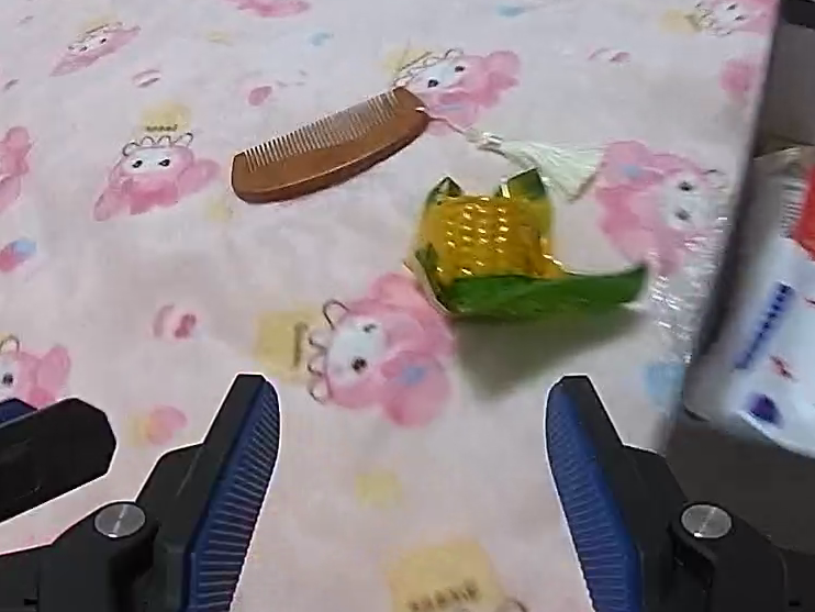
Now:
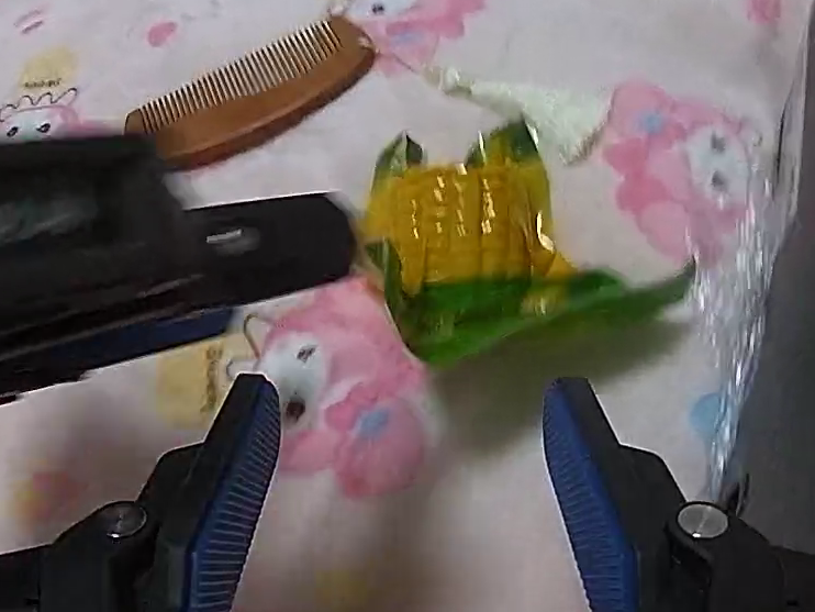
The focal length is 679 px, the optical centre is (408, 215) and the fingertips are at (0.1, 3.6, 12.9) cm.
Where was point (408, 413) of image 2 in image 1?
[438, 367]
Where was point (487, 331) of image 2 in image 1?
[497, 310]
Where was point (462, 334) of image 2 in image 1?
[479, 312]
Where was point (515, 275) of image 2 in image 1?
[520, 274]
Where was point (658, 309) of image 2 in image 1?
[624, 301]
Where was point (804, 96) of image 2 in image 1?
[746, 148]
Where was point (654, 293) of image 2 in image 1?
[620, 290]
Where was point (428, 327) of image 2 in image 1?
[455, 308]
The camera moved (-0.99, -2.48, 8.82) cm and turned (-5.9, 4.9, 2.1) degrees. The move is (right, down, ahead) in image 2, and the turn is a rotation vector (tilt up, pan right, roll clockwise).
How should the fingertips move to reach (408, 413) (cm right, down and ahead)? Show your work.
Same point in image 1: (438, 367)
Lens distortion: small
Without the rotation = (438, 367) rotated by (5.9, -4.9, -2.1) degrees = (384, 295)
Parallax in y = 295 - 413 = -118 px
Pixels from centre = 295 - 215 = 80 px
Depth = (focal length · move down - pixels from centre · move ahead) / parallax = (679 · (-2.48) - 80 · 8.82) / (-118) = (-1683.92 - 705.6) / (-118) = -2389.52 / (-118) = 20.3 cm
Right of the camera ≈ 0.0 cm
Down from the camera ≈ 6.1 cm
From the fingertips = (right, down, depth) - fingertips = (0.0, 6.1, 20.3) - (0.1, 3.6, 12.9) = (-0.1, 2.5, 7.4) cm
Would the fingertips close on that exact spot? no
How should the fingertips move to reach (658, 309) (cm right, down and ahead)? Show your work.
Same point in image 1: (624, 301)
Lens distortion: small
Without the rotation = (624, 301) rotated by (5.9, -4.9, -2.1) degrees = (562, 223)
Parallax in x = 562 - 658 = -96 px
Pixels from centre = 562 - 408 = 154 px
Depth = (focal length · move right - pixels from centre · move ahead) / parallax = (679 · (-0.99) - 154 · 8.82) / (-96) = (-672.21 - 1358.28) / (-96) = -2030.49 / (-96) = 21.2 cm
Right of the camera ≈ 8.2 cm
Down from the camera ≈ 3.1 cm
From the fingertips = (right, down, depth) - fingertips = (8.2, 3.1, 21.2) - (0.1, 3.6, 12.9) = (8.1, -0.5, 8.3) cm
Would the fingertips close on that exact spot? no
